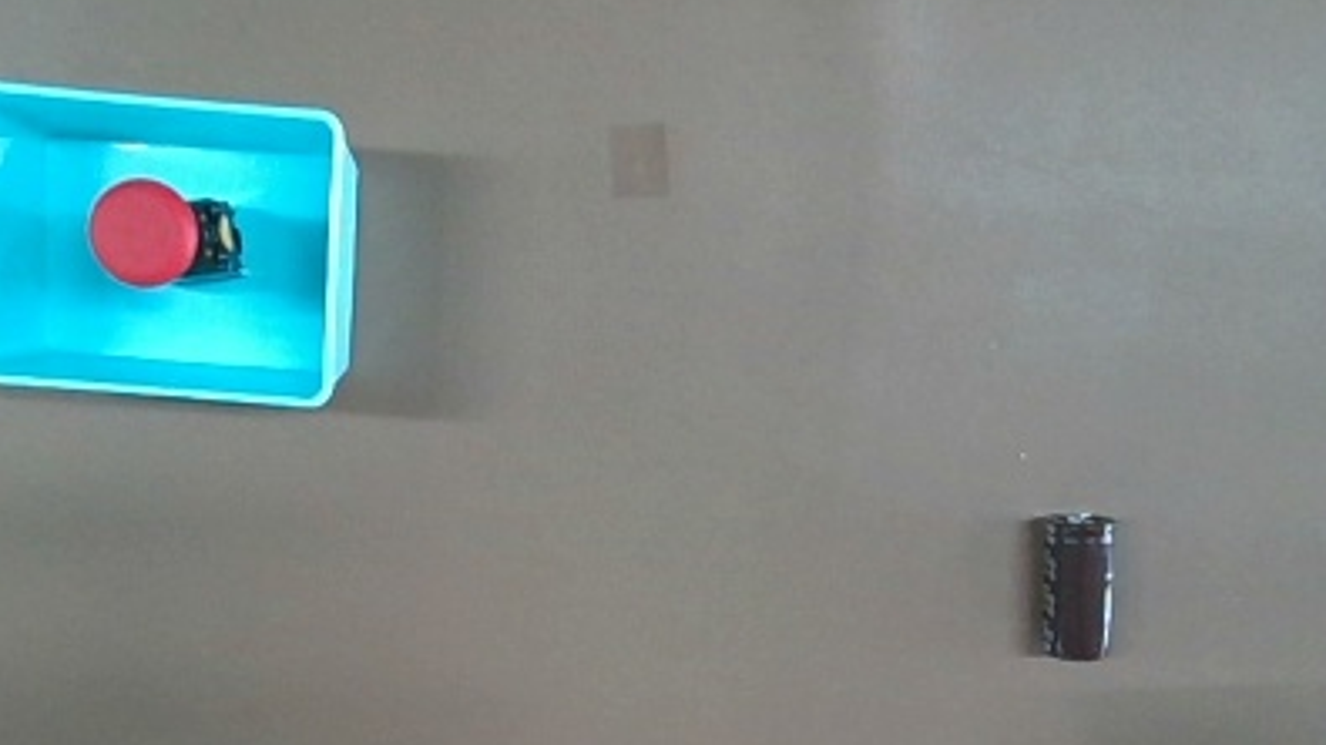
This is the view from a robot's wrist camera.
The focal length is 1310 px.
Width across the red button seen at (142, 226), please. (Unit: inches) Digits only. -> 1.5
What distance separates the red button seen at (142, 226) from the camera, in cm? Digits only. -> 47.1
